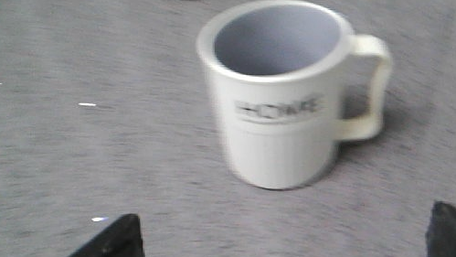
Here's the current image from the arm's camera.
For the TCP to aim directly at the cup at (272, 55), the required in-plane correction is one centimetre to the left and one centimetre up.
The fingertips would draw even with the cup after a forward move of twenty centimetres.
